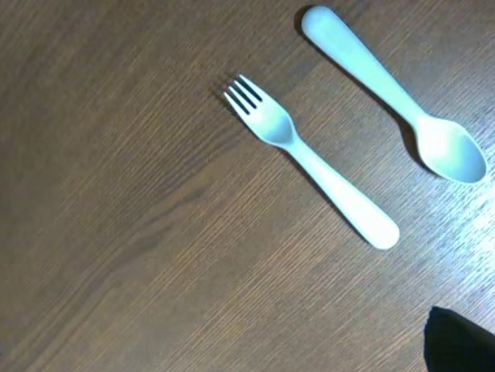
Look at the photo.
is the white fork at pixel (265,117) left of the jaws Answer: no
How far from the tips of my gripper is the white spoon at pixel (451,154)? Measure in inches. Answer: ~10.2 inches
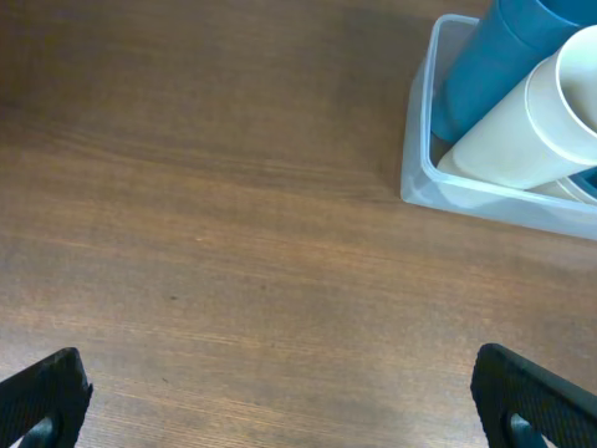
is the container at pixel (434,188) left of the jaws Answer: no
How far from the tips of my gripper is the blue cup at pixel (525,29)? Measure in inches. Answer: ~13.0 inches
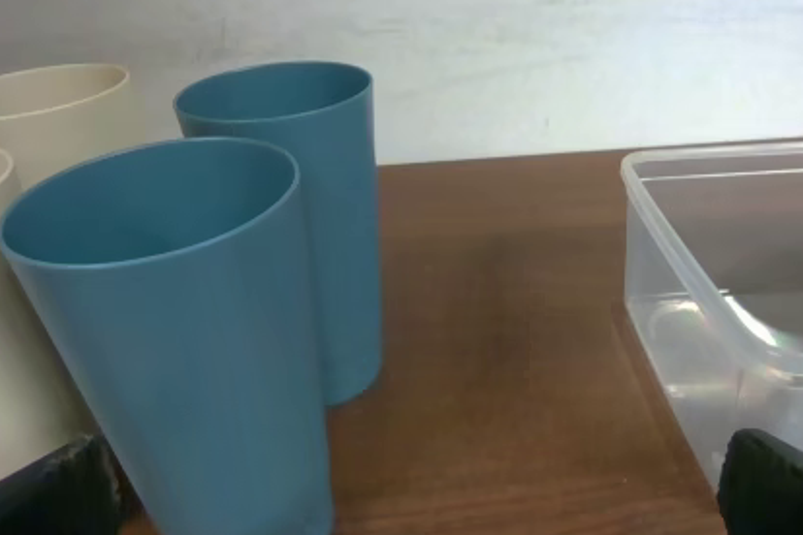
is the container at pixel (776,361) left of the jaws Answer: no
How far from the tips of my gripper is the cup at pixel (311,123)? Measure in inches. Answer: ~7.8 inches
